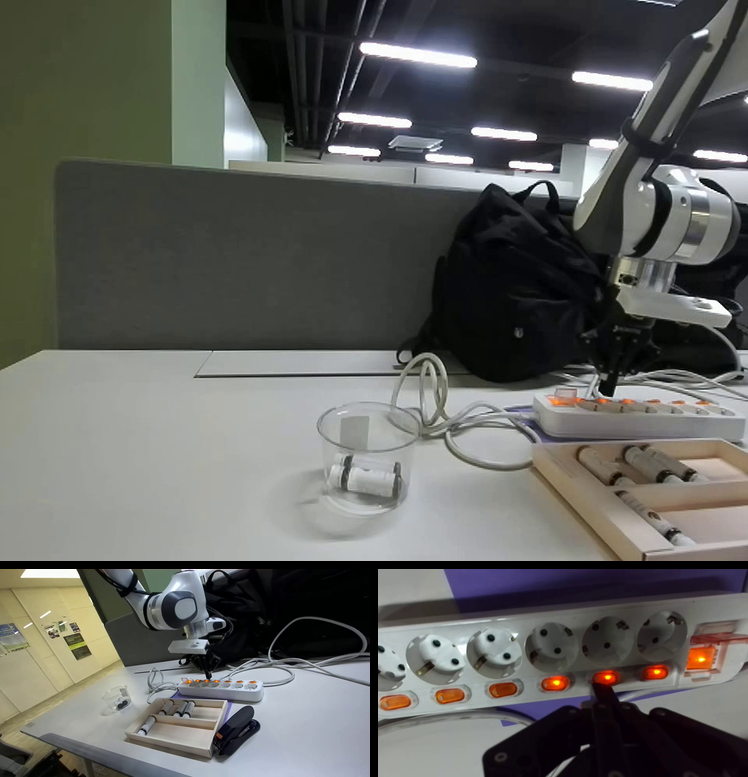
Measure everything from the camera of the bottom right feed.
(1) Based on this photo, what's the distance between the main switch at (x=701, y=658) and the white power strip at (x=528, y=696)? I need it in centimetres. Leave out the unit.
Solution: 15
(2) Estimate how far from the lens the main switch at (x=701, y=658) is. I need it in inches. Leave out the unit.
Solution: 7
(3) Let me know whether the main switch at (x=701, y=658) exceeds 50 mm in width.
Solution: No.
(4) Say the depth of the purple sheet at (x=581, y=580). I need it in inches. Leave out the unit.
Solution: 7
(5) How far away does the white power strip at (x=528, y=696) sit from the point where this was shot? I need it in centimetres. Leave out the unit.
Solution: 18
